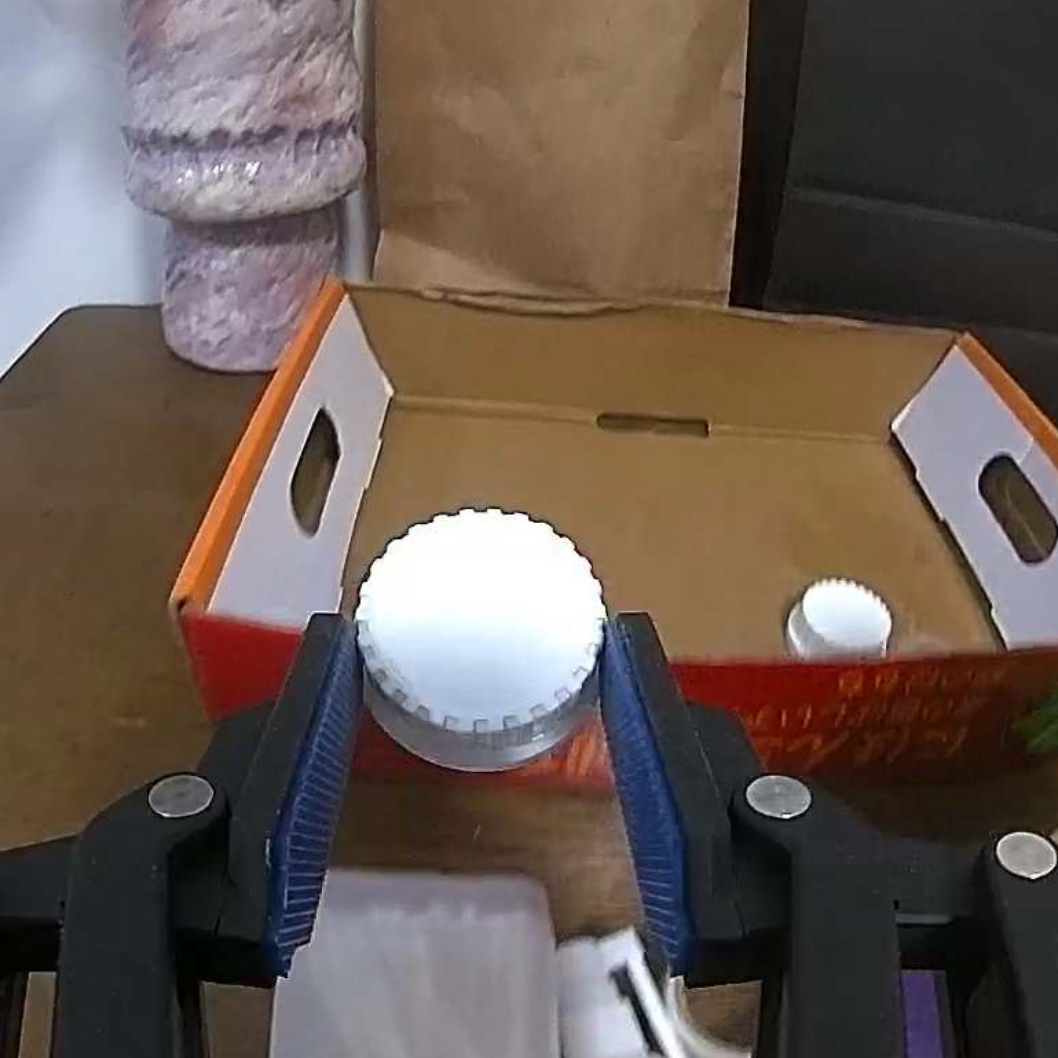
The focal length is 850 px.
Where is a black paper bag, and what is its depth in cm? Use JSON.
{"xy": [991, 48], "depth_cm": 34.8}
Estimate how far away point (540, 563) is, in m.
0.124
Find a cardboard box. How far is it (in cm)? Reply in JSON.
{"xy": [724, 458], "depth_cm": 40.5}
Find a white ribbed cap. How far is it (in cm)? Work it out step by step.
Location: (479, 614)
Edge pixels: (462, 510), (505, 766)
Span in the image = sqrt((505 - 462)^2 + (766 - 510)^2) = 260 px
Real span: about 3.9 cm
Depth = focal length * real span / span in the image = 850 * 3.9 / 260 = 12.8 cm
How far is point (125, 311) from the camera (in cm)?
52.0
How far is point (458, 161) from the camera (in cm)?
44.6
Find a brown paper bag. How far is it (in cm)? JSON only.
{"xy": [555, 36], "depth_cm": 40.8}
